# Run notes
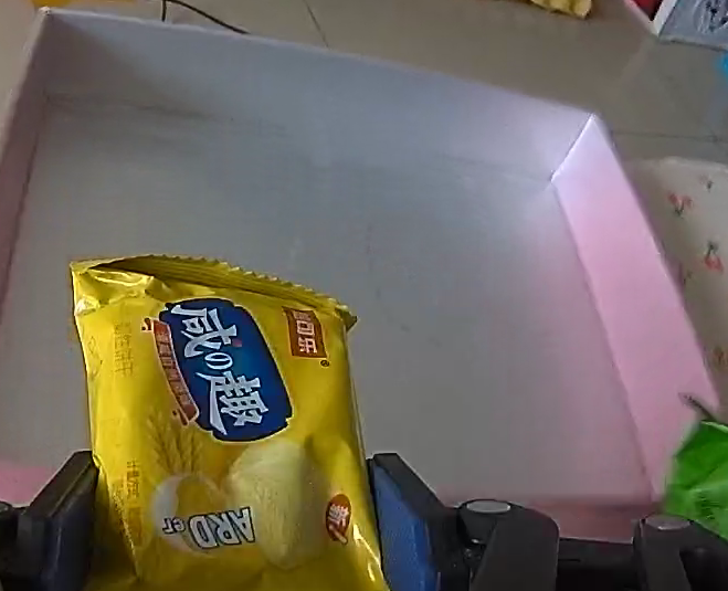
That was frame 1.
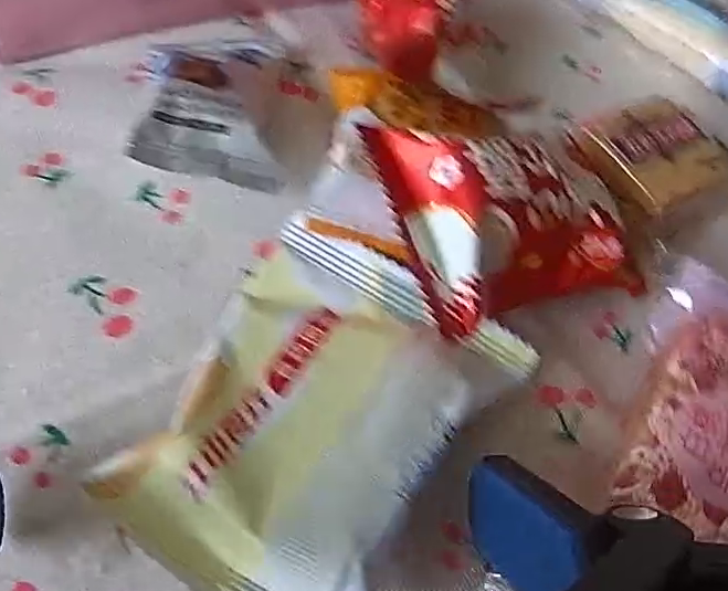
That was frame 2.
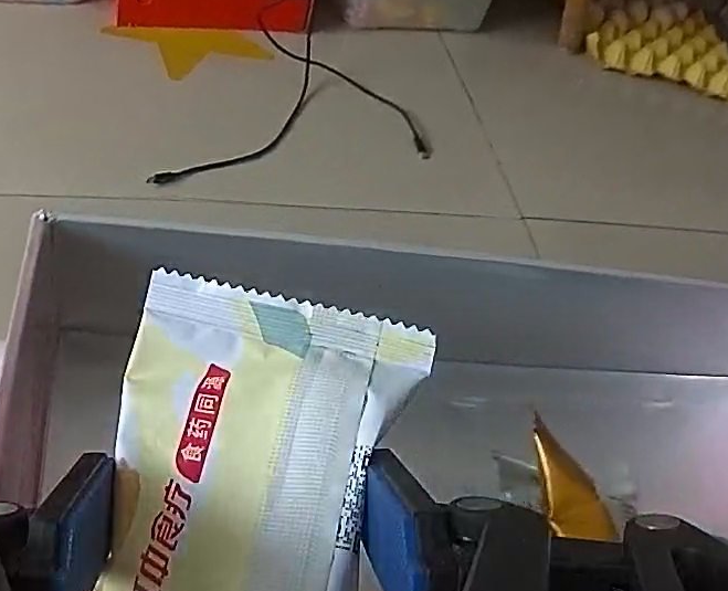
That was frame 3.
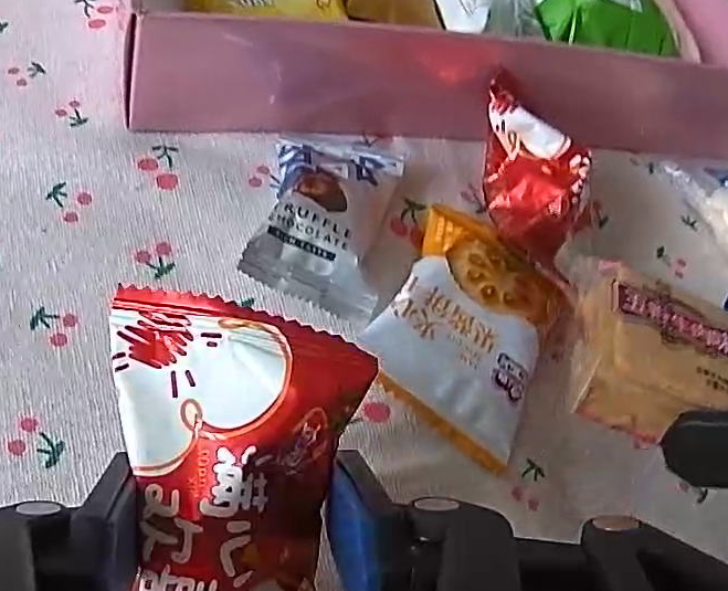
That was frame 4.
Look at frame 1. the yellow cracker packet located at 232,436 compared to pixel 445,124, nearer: The yellow cracker packet located at 232,436.
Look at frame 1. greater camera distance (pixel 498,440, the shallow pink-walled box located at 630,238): The shallow pink-walled box located at 630,238.
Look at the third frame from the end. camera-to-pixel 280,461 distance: 141 mm.
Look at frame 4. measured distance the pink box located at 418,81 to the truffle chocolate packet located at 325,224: 61 mm.
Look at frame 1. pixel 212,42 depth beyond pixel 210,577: 189 mm.
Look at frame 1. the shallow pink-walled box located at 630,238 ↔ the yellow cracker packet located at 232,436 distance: 245 mm.
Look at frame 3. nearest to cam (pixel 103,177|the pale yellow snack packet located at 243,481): The pale yellow snack packet located at 243,481.
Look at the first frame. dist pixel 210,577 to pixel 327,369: 45 mm.
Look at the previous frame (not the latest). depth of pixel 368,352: 144 mm.
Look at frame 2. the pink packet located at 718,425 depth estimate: 157 mm.
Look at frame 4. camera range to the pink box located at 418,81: 246 mm.
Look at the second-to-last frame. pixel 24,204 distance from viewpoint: 678 mm.
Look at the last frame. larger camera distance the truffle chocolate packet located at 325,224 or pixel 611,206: Pixel 611,206.
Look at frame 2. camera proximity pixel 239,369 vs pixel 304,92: Pixel 239,369.
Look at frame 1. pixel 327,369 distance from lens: 152 mm.
